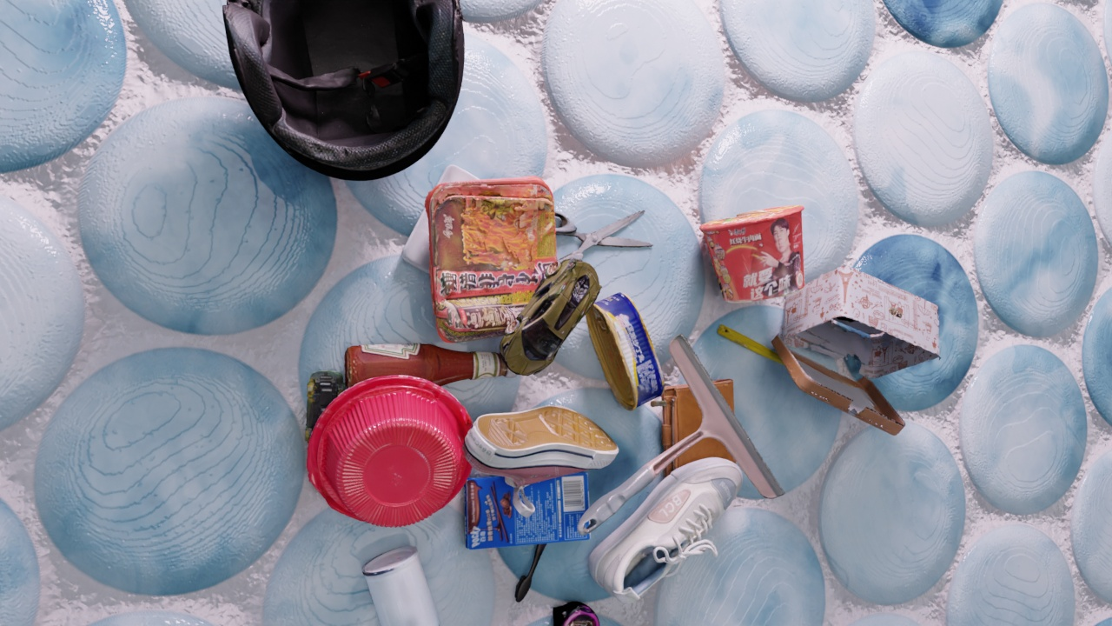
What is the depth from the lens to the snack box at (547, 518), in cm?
99.3
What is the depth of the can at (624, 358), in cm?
102.5
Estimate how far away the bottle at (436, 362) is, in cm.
95.3
